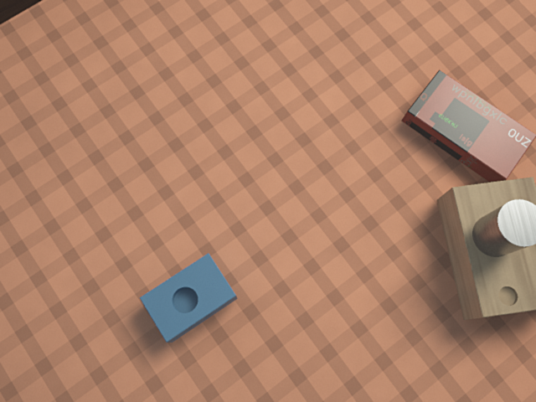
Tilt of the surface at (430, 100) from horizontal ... 0 deg
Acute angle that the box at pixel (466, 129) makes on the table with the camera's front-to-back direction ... 56 deg
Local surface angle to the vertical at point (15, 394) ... 90 deg
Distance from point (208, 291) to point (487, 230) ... 21 centimeters
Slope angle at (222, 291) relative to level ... 0 deg
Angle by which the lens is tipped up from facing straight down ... 15 deg
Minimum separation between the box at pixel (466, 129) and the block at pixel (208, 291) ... 21 centimeters
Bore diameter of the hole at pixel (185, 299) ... 2 centimeters
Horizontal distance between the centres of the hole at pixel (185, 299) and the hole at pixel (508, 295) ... 24 centimeters
